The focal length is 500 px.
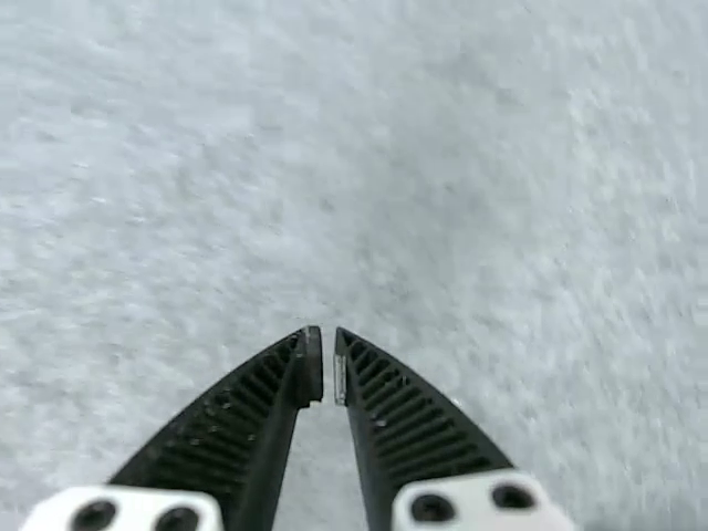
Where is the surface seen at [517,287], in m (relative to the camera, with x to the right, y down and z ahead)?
(0.094, 0.015, 0.268)

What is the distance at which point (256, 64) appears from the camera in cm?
24.6

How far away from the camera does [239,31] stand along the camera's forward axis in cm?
24.5

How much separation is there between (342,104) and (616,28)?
6.93 inches

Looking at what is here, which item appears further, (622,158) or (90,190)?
(622,158)

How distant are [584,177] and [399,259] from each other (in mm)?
118

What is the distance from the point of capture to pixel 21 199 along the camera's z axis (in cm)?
22.0

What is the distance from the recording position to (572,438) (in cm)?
27.0

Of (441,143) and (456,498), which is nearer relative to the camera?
(456,498)

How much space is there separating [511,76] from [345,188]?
0.374 ft

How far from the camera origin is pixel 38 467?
0.214 metres

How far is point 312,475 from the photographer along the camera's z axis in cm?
24.0

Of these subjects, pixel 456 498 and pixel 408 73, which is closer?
pixel 456 498

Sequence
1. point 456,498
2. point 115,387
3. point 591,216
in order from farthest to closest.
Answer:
point 591,216 > point 115,387 > point 456,498

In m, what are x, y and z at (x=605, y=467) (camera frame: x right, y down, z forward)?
(0.144, 0.113, 0.274)

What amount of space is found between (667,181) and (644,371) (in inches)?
4.36

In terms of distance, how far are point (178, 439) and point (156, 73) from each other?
0.644ft

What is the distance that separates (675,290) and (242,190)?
0.819 ft

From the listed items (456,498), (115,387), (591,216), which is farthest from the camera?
(591,216)

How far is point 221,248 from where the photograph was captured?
23.7 cm

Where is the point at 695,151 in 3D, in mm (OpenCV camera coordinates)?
(214, -65, 303)

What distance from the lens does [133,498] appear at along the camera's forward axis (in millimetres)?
73

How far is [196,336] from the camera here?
23.1 cm
